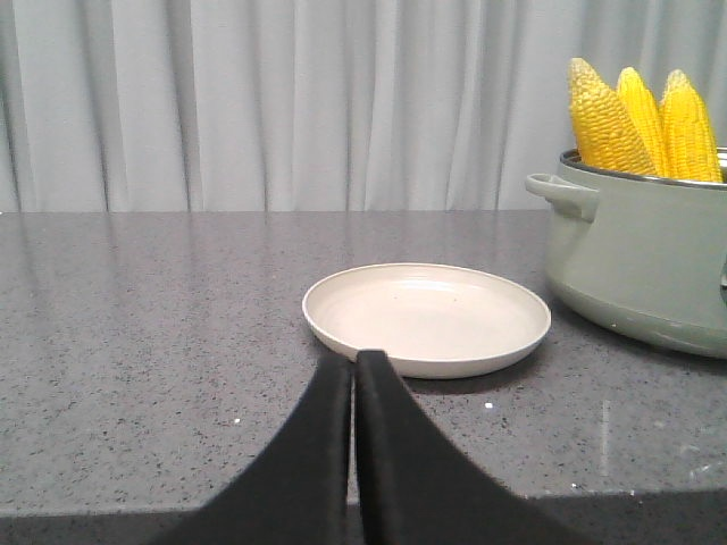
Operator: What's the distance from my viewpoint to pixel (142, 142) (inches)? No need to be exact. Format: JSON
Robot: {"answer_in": 33}
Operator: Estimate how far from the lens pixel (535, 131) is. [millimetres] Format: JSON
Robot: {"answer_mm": 871}
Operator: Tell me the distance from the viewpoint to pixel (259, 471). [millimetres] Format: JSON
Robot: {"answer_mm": 75}
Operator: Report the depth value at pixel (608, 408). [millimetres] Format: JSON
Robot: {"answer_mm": 363}
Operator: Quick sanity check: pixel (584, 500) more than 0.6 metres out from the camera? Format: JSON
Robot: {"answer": false}
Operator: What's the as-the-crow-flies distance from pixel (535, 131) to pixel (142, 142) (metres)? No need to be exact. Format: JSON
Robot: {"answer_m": 0.60}
